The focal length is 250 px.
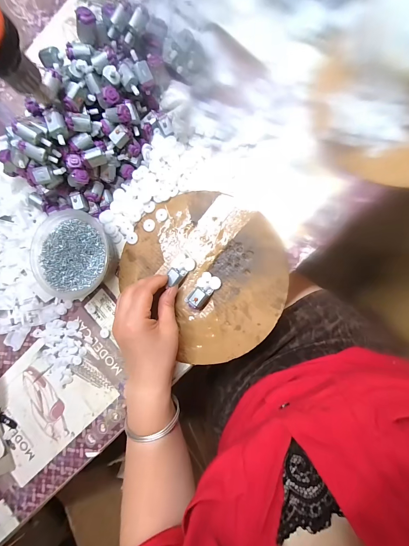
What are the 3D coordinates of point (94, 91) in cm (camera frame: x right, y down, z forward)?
(-13.1, -21.6, 30.1)

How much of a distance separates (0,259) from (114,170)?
21.8cm

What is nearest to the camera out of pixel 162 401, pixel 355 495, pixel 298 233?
pixel 355 495

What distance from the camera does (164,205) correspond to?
0.349 m

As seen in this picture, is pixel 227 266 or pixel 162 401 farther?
pixel 227 266

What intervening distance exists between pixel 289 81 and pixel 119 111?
0.713 feet

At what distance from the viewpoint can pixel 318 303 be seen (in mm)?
409

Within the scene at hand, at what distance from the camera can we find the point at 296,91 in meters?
0.323

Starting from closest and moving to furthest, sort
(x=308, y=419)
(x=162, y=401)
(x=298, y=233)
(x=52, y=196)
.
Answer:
1. (x=308, y=419)
2. (x=162, y=401)
3. (x=298, y=233)
4. (x=52, y=196)

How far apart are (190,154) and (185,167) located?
1.9 cm

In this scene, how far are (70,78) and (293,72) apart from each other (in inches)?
10.68

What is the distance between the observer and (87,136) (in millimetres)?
307

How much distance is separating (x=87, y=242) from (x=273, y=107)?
0.973ft

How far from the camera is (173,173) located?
0.349 m

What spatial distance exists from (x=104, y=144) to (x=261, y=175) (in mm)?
206

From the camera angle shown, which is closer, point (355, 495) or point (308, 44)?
point (355, 495)

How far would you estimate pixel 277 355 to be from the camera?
399 mm

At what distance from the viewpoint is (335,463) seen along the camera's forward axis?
0.176m

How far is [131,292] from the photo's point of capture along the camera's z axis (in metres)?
0.296

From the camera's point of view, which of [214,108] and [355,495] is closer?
[355,495]

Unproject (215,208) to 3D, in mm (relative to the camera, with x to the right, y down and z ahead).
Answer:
(15, -86, 341)

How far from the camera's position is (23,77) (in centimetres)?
18.4

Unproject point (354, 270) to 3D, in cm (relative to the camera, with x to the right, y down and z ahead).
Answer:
(55.3, -0.9, 93.7)
